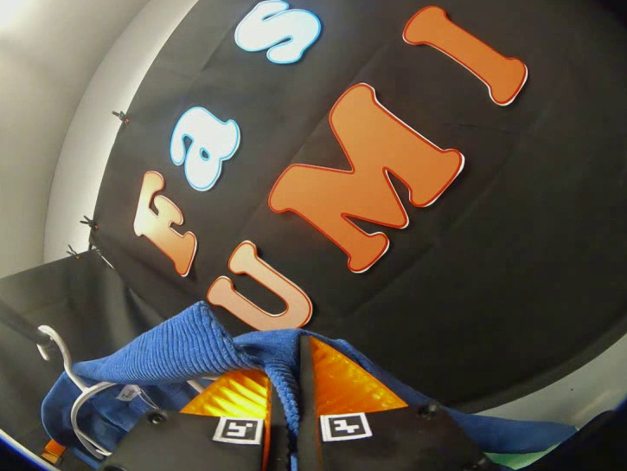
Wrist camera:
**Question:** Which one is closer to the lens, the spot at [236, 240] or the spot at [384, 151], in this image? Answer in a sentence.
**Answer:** Of the spot at [236, 240] and the spot at [384, 151], the shallower in depth is the spot at [384, 151].

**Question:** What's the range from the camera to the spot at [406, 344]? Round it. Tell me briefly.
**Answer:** The depth at the spot at [406, 344] is 68 centimetres.

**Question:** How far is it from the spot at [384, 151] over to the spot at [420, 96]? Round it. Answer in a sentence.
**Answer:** The spot at [384, 151] and the spot at [420, 96] are 15 centimetres apart.

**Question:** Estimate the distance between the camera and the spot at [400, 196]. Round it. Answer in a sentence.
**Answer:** Measured from the camera, the spot at [400, 196] is 54 centimetres away.

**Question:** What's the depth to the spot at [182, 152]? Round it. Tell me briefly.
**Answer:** The spot at [182, 152] is at a depth of 67 centimetres.

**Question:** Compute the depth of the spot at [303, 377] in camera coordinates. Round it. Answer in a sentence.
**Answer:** The estimated depth of the spot at [303, 377] from the camera is 10 centimetres.

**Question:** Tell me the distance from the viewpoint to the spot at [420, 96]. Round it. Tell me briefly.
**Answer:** The spot at [420, 96] is at a depth of 45 centimetres.

